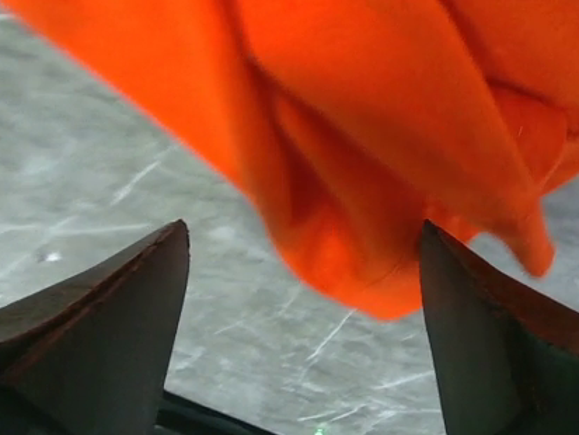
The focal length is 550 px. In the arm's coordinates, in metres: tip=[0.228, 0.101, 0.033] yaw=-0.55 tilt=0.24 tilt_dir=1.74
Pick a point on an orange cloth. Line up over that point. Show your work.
Orange cloth: at (398, 31)
Where the gripper would land: (305, 220)
Gap right in the image ≈ 0.022 m
Gap up in the image ≈ 0.062 m
Image right, in the arm's axes = (cos(yaw), sin(yaw)) = (cos(-0.55), sin(-0.55)) = (0.853, -0.523)
Image up, in the arm's axes = (-sin(yaw), cos(yaw)) = (0.523, 0.853)
Move = gap right × image right + gap up × image up = 0.022 × (0.853, -0.523) + 0.062 × (0.523, 0.853) = (0.051, 0.041) m
Goal = tip + move = (0.228, 0.101) + (0.051, 0.041) = (0.279, 0.142) m
Distance to move = √(0.051² + 0.041²) = 0.065 m
Lined up before moving (within 0.02 m)? 0.065 ≥ 0.02, so no
